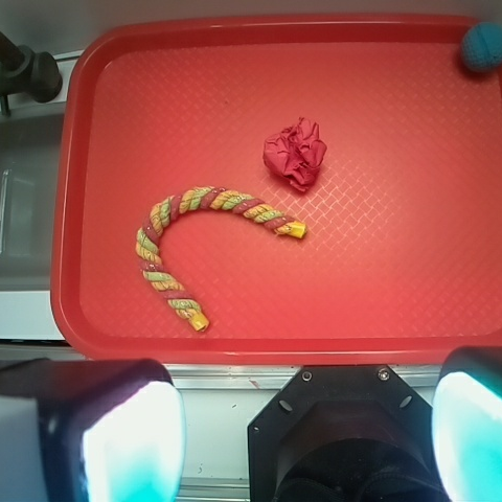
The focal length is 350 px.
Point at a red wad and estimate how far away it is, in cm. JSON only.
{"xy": [295, 154], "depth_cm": 26.6}
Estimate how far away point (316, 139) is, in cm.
26.0
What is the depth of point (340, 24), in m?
0.301
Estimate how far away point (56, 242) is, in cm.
29.1
